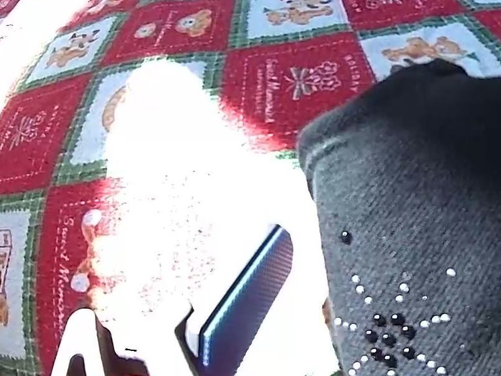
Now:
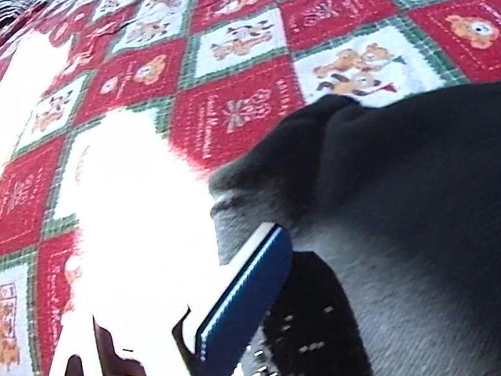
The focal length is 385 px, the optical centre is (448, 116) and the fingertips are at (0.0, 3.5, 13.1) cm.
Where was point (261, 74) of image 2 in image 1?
[326, 47]
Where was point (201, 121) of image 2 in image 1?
[260, 83]
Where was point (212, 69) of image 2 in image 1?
[267, 33]
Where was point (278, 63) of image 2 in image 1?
[343, 38]
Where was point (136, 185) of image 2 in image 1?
[180, 141]
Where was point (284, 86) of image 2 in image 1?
[354, 63]
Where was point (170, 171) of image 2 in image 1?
[221, 132]
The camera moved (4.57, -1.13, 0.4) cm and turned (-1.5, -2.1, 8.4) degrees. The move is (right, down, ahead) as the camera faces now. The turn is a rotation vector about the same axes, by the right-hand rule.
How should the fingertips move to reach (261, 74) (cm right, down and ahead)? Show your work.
Same point in image 1: (326, 47)
Lens distortion: too large to triangulate
Estimated depth ≈ 22.3 cm
Right of the camera ≈ -11.8 cm
Down from the camera ≈ -2.7 cm
Offset = (right, down, depth) − fingertips = (-11.8, -2.7, 22.3) − (0.0, 3.5, 13.1) = (-11.8, -6.2, 9.2) cm
Between the fingers? no
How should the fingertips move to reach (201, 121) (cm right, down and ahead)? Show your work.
Same point in image 1: (260, 83)
Lens distortion: too large to triangulate
Estimated depth ≈ 18.9 cm
Right of the camera ≈ -14.2 cm
Down from the camera ≈ 0.3 cm
Offset = (right, down, depth) − fingertips = (-14.2, 0.3, 18.9) − (0.0, 3.5, 13.1) = (-14.2, -3.2, 5.8) cm
Between the fingers? no
